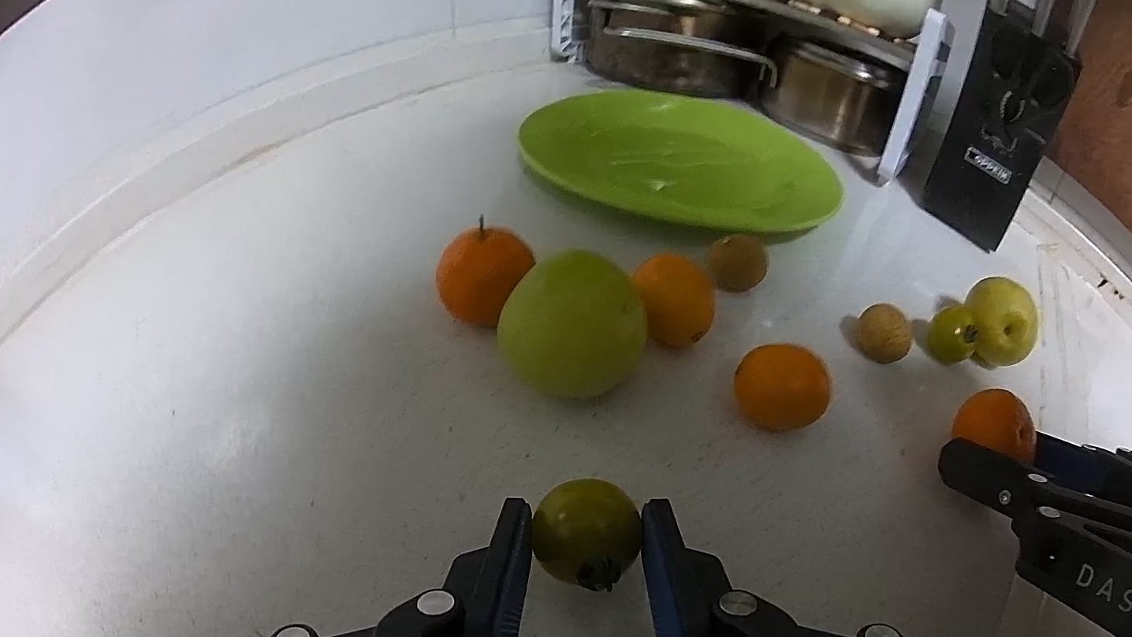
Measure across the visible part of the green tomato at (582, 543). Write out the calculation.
Real size ≈ 2.6 cm
Edges: (569, 583), (604, 480)
Apparent size = √((604 - 569)² + (583 - 480)²) = 109 px
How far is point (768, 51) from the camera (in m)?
0.373
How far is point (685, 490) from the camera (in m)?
0.155
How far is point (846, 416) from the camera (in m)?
0.178
